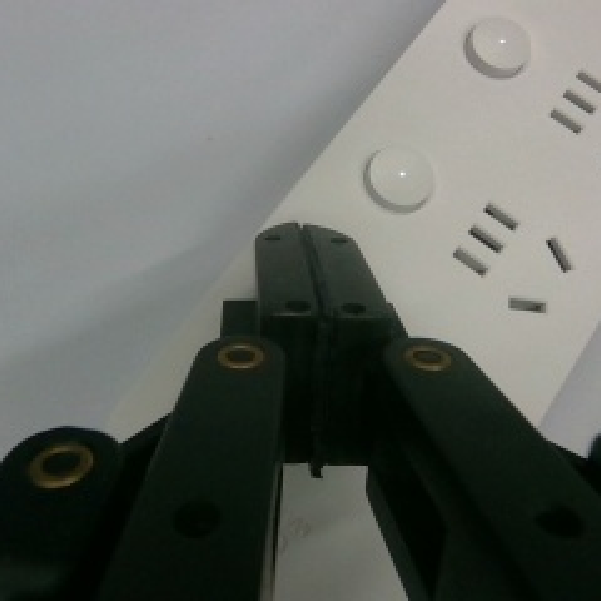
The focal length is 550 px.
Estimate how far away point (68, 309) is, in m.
0.139
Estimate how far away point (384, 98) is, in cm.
12.7
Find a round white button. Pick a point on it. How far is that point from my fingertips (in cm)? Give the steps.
Where the fingertips would meet: at (309, 310), depth ≈ 11.2 cm
Round white button: at (404, 176), depth ≈ 12.1 cm
Forward = object depth - fingertip depth = 12.1 - 11.2 = 0.9 cm
Right of the fingertips ≈ 2.2 cm
Down from the fingertips ≈ -3.0 cm
Distance = √(forward² + right² + down²) = √(0.9² + 2.2² + (-3.0)²) = 3.8 cm
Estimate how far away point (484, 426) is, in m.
0.063
